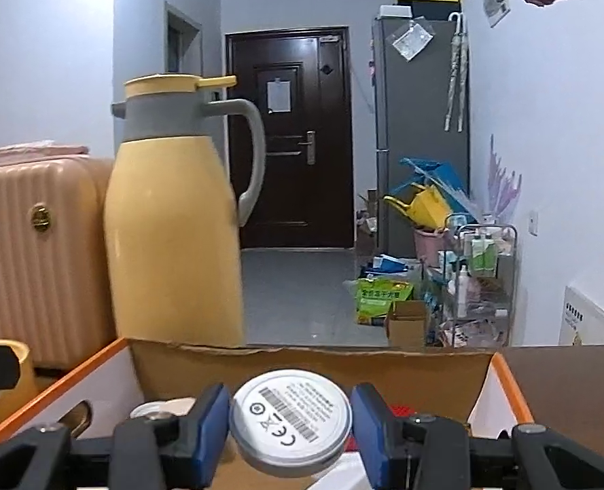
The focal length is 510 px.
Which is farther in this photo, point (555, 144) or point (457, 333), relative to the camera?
point (457, 333)

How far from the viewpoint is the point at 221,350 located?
1.371ft

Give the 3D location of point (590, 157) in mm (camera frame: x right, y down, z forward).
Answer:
(787, -251, 1212)

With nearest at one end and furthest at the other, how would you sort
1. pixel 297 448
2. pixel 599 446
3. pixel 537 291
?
pixel 297 448, pixel 599 446, pixel 537 291

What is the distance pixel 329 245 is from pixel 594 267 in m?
3.551

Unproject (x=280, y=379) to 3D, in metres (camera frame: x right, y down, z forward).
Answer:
(-0.006, 0.040, 0.148)

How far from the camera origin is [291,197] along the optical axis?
183.09 inches

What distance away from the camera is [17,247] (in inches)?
18.38

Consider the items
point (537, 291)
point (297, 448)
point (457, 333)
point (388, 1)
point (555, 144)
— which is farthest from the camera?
point (388, 1)

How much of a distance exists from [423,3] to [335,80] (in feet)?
5.574

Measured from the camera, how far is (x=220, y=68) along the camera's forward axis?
14.719ft

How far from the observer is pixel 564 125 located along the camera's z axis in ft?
4.559

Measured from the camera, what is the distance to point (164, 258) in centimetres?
46.1

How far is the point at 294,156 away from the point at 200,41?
135.7 cm

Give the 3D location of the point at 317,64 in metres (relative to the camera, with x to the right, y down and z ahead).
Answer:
(0.147, -1.659, 4.453)

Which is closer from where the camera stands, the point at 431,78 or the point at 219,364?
the point at 219,364

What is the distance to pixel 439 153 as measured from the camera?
286.7 cm

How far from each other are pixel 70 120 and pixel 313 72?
249.6 centimetres

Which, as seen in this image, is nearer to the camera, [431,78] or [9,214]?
[9,214]

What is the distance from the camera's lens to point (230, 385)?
0.422m

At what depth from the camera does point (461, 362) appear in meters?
0.382

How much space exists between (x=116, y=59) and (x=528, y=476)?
294.4cm

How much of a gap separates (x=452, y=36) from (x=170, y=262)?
2.780 metres
